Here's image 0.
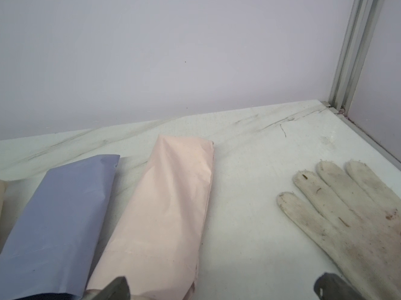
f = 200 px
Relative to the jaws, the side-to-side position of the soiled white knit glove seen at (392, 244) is 14.5cm to the right.
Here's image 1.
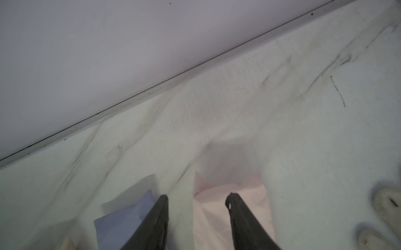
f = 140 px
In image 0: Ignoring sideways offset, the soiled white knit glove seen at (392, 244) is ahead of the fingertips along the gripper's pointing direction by 7.0cm.
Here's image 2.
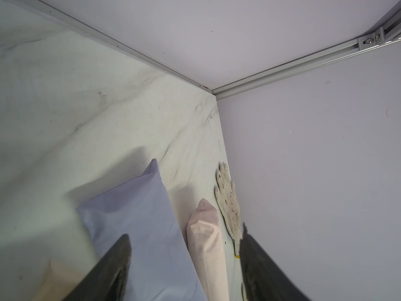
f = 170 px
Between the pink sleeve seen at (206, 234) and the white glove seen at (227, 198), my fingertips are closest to the pink sleeve.
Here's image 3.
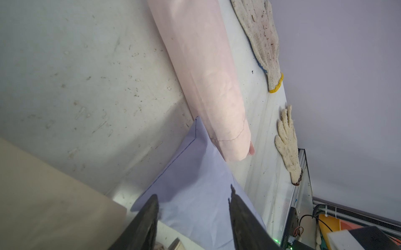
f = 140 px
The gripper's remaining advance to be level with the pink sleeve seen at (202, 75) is 5.4cm.
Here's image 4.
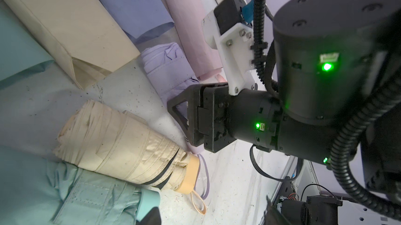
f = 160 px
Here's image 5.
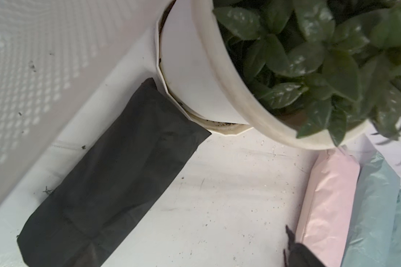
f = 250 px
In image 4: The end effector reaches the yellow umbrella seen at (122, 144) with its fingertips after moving 9.4cm to the left, 0.3cm up and 7.0cm forward.
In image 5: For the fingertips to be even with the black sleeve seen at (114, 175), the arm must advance 9.0cm.
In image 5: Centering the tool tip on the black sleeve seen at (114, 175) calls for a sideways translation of 6.4cm to the left.
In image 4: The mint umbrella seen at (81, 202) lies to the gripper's left.
